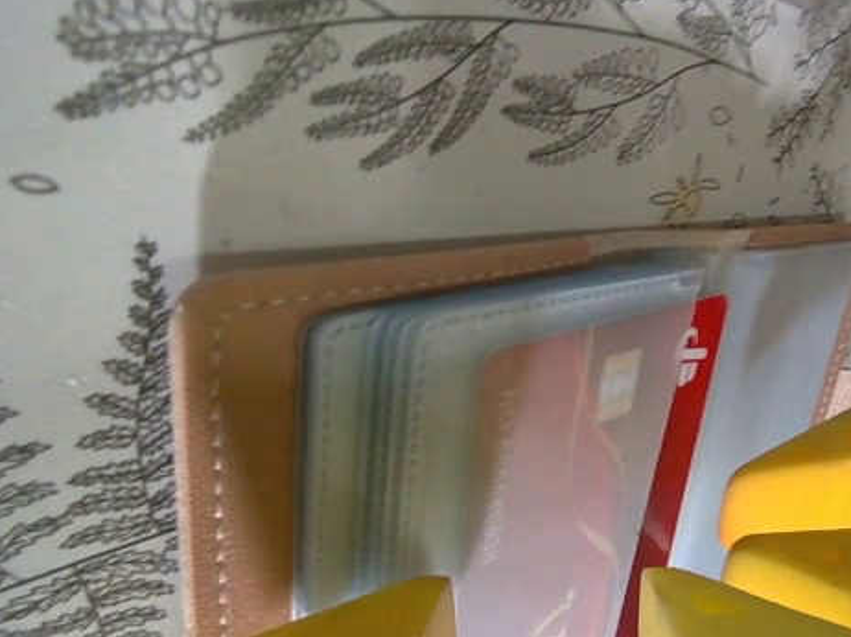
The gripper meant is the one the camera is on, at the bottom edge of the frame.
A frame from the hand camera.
The gripper is lined up with the red credit card at column 702, row 339 once it moves 3 cm to the right and 2 cm up.
The forward distance from the fingertips along the gripper's axis to the red credit card at column 702, row 339 is 5 cm.
